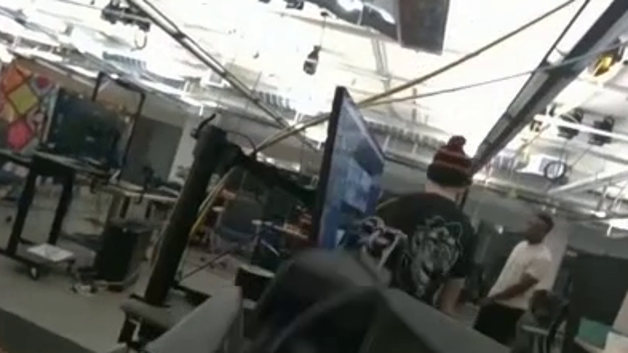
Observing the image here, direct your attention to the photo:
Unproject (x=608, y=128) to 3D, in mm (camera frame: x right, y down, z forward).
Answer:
(2750, -437, 5174)

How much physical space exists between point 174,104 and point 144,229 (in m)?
1.61

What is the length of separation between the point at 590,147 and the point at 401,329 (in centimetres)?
577.5

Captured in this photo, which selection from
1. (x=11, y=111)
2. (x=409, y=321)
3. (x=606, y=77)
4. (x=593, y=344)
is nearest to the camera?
(x=409, y=321)

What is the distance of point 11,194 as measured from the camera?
5292 millimetres

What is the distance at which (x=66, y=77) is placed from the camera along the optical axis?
5.44 meters

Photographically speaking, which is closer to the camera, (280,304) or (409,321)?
(409,321)

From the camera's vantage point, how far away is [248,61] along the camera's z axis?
17.982 ft

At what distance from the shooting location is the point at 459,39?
419.9 centimetres

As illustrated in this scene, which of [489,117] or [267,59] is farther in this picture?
[267,59]

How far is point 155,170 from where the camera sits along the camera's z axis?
5.38 metres

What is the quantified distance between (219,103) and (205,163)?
4656mm

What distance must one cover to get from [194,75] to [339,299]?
5.54 m

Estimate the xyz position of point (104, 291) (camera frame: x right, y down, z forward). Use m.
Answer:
(-1.797, 0.984, 4.227)

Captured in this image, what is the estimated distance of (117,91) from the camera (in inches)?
214.67

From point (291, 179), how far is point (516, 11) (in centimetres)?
304.0

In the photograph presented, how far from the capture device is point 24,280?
150.24 inches

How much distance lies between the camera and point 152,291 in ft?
3.51

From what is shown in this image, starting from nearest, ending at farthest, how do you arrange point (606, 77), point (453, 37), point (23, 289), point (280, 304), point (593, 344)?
point (280, 304) → point (593, 344) → point (23, 289) → point (453, 37) → point (606, 77)

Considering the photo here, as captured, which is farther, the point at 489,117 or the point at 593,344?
the point at 489,117

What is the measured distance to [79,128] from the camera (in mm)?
4495

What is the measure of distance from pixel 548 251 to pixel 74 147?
13.832ft

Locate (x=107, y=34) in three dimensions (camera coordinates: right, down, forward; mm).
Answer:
(-2199, -1512, 5448)
